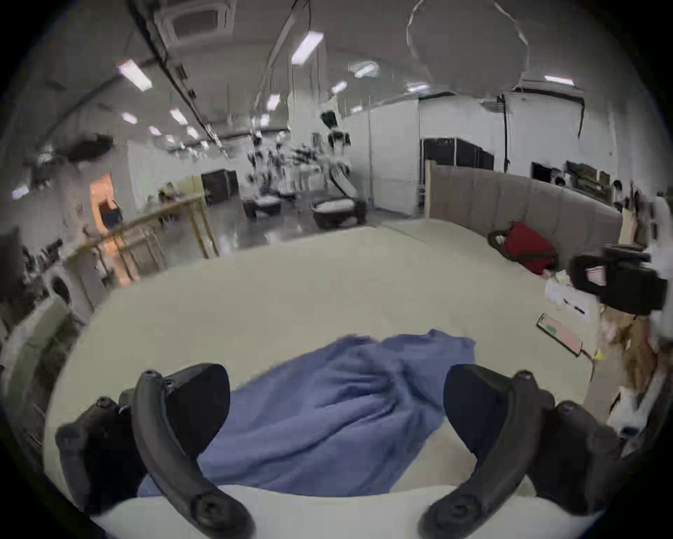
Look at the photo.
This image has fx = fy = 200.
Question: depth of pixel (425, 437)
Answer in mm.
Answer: 192 millimetres

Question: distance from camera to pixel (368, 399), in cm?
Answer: 24.9 centimetres

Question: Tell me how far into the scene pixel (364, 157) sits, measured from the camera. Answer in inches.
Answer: 122.1 inches

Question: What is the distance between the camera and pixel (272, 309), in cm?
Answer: 48.0 centimetres

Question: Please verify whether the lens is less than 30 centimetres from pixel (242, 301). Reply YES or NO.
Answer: NO

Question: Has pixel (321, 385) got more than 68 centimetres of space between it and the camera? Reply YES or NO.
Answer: NO

